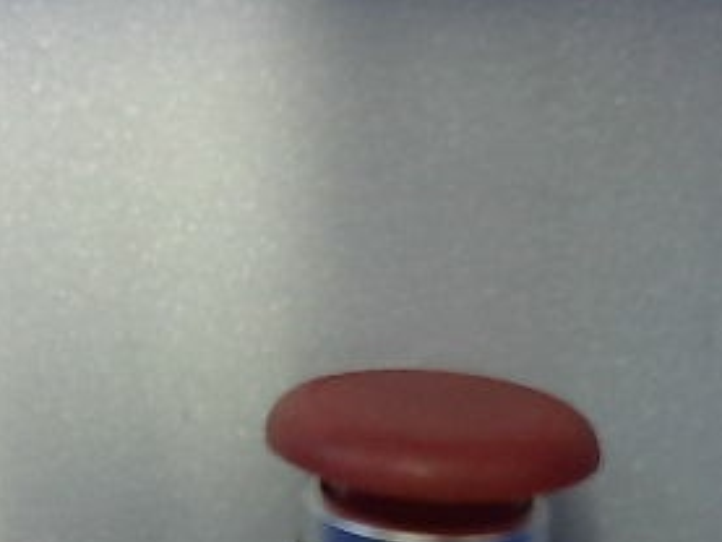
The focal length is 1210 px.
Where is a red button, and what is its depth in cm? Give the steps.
Location: (407, 446)
Edges: (266, 434), (596, 464)
Span in the image = sqrt((596 - 266)**2 + (464 - 434)**2) = 331 px
Actual span ~ 3.7 cm
Distance from the camera = focal length * actual span / span in the image = 1210 * 3.7 / 331 = 13.5 cm
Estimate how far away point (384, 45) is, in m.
0.15
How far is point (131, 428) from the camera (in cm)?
16.2
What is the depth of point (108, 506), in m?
0.16
